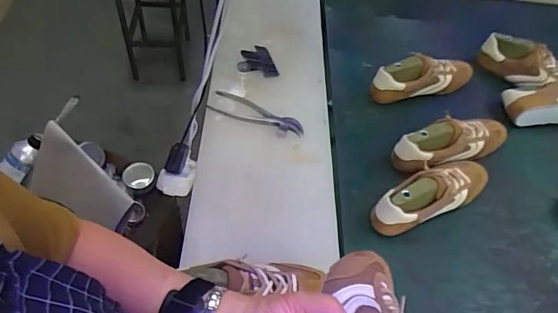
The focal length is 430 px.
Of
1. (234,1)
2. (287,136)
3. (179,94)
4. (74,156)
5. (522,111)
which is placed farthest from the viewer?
(179,94)

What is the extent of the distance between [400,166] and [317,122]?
7.04 inches

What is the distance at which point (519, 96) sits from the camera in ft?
3.073

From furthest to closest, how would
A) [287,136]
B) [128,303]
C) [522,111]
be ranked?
[522,111]
[287,136]
[128,303]

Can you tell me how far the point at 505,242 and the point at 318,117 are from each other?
1.333ft

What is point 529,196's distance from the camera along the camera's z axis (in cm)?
84.4

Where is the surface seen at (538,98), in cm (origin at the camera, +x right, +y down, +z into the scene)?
(54.8, -12.3, 91.9)

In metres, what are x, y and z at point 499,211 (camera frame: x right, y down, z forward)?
(0.414, 0.103, 0.814)

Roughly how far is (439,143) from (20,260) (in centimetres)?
73.8

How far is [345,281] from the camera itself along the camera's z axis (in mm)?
420

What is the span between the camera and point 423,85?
0.958 metres

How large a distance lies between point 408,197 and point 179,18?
6.024ft

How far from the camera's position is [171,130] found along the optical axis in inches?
78.47

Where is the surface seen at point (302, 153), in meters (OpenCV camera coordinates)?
(0.042, -0.006, 0.788)

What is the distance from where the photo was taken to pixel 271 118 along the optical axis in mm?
849

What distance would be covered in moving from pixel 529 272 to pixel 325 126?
436 millimetres

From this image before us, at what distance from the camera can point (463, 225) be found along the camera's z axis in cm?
78.7

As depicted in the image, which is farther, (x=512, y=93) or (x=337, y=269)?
(x=512, y=93)

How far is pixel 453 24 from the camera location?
1.227m

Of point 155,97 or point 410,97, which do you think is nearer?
point 410,97

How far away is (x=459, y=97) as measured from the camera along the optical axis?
1015 mm

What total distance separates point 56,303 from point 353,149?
27.31 inches
